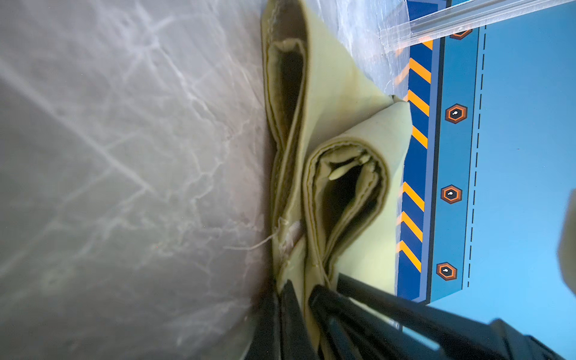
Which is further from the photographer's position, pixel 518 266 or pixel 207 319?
pixel 518 266

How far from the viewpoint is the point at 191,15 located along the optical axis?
60 millimetres

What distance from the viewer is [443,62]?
1.743 ft

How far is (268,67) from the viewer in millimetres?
85

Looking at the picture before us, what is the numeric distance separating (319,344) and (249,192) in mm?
78

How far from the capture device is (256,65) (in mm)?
83

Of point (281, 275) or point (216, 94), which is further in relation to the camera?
point (281, 275)

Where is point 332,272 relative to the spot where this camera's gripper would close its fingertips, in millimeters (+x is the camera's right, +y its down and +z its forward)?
(28, -1, 16)

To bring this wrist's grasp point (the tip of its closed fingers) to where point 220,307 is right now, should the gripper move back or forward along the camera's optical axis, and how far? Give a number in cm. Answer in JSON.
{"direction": "back", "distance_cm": 2.1}

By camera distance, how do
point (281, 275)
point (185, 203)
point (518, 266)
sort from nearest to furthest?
point (185, 203) → point (281, 275) → point (518, 266)

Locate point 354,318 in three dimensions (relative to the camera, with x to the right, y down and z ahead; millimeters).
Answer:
(33, 61, 92)

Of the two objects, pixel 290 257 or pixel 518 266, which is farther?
pixel 518 266

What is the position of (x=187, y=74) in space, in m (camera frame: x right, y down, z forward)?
(-0.028, -0.029, 0.060)

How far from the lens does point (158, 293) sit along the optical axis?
0.186 feet

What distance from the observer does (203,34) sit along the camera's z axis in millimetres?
63

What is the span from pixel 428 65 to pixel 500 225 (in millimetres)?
419

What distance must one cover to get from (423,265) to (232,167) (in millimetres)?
706

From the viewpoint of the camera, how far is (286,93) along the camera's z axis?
0.09 metres

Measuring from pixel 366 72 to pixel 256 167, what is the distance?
18.4cm

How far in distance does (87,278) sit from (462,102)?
0.72m

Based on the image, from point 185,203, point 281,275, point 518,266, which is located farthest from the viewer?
point 518,266

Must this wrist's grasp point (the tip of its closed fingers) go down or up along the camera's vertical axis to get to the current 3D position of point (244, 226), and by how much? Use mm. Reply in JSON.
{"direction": "up", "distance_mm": 32}

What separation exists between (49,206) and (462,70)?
29.02 inches

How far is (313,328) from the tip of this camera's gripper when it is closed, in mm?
27

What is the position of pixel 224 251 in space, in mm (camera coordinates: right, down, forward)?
(-21, 26, 74)

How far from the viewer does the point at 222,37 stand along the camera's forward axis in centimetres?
6.9

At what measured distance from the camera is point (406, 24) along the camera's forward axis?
1.458 feet
